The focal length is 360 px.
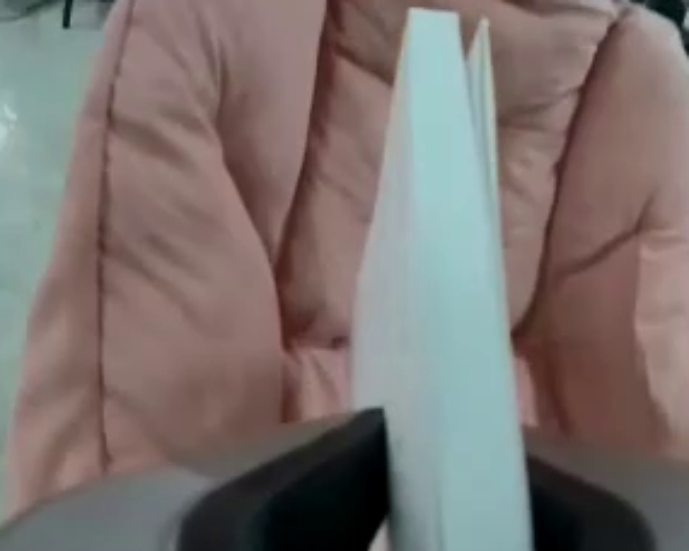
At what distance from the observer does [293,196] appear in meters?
0.348

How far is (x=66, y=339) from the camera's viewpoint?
170 mm

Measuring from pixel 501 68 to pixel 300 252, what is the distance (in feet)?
0.969

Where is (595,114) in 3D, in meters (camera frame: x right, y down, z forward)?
(0.327, -0.208, 0.383)

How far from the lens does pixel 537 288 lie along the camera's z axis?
1.516 ft

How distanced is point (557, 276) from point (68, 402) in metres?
0.518

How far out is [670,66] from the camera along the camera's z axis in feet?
1.059

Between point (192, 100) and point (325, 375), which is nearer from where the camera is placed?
point (192, 100)

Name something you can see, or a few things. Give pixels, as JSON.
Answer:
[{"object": "book", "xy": [433, 320]}]

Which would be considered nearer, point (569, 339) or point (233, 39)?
point (233, 39)

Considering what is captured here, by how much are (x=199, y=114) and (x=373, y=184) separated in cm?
19.7

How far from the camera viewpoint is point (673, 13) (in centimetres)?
173.8

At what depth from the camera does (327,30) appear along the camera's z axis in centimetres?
30.6

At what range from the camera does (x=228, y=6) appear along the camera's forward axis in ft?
0.671

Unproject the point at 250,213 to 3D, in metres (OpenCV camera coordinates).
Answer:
(-0.079, -0.051, 0.301)

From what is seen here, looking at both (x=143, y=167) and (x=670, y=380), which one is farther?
(x=670, y=380)

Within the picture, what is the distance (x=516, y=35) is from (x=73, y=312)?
1.474ft

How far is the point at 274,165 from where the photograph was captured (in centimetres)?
29.5
